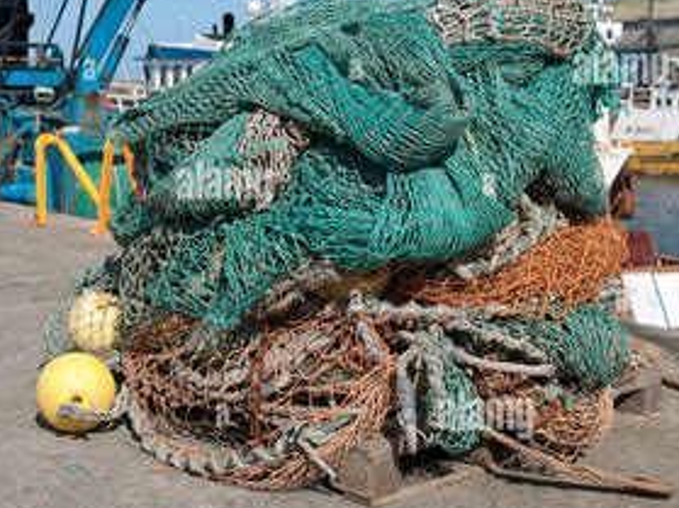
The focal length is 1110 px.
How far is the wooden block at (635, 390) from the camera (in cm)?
509.0
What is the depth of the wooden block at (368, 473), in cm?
397.7
